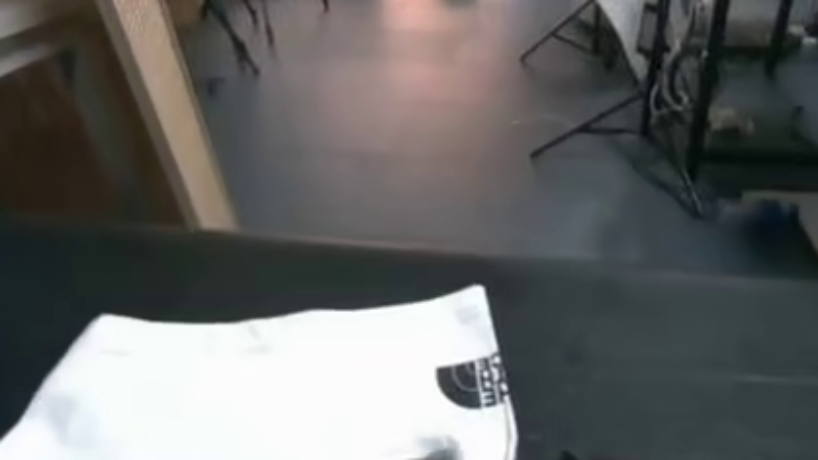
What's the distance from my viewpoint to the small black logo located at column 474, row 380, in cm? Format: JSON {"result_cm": 25.8}
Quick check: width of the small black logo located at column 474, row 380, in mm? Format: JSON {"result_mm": 26}
